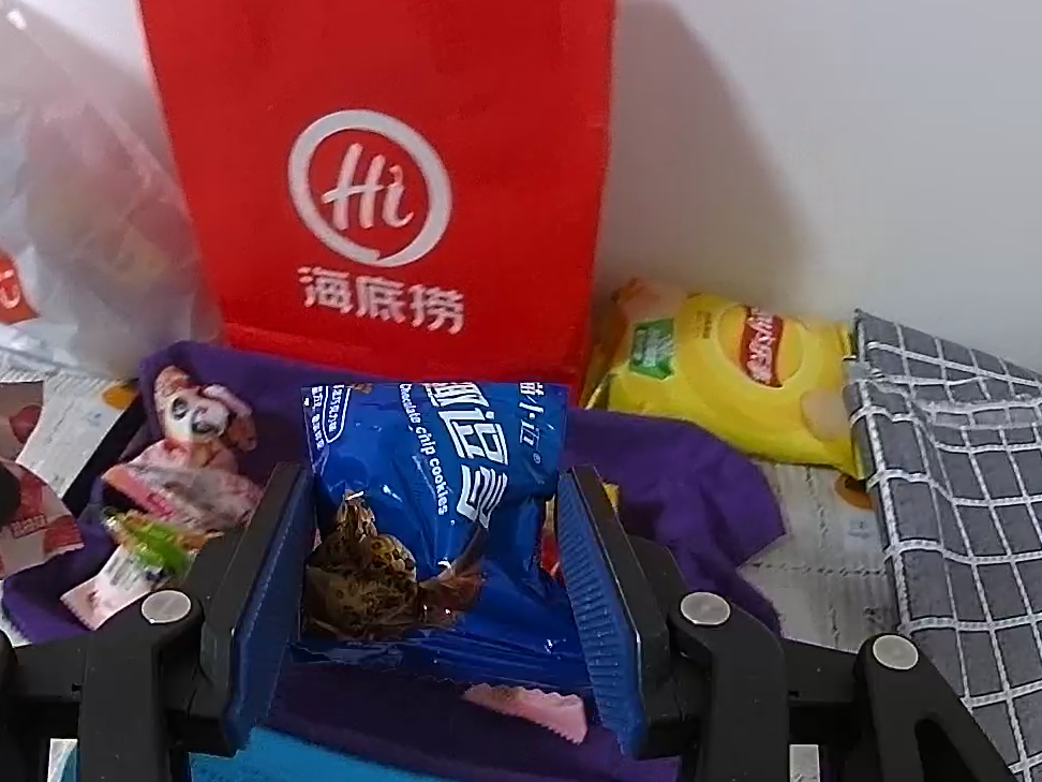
If a ripple spread out evenly in all directions from the camera, which object would it pass first, the blue cookie packet near (x=431, y=569) or the white logo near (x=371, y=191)?
Answer: the blue cookie packet
In a depth map where nearer surfaces are rendered brighter, which of the white logo or the blue cookie packet near (x=431, y=569) would appear brighter?
Answer: the blue cookie packet
